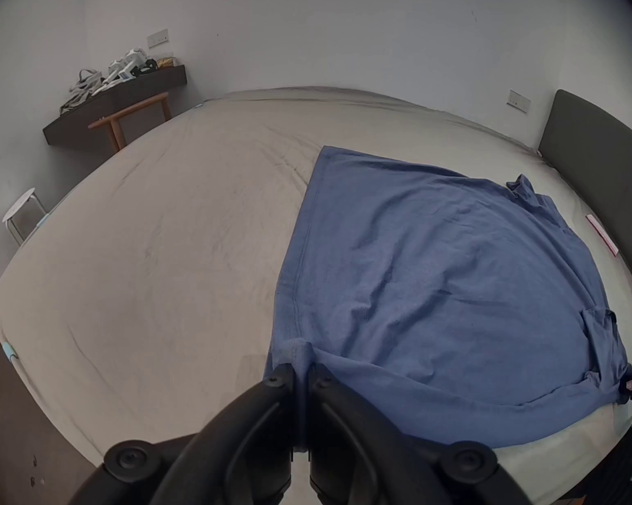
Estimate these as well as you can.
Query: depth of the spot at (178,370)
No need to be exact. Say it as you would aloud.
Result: sixteen centimetres
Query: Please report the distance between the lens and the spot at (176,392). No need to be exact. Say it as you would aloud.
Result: fifteen centimetres
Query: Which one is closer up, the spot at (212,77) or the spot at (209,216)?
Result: the spot at (209,216)
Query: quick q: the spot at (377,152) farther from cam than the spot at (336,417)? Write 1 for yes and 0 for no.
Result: 1
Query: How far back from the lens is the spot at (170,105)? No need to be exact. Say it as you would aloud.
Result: one hundred eighteen centimetres
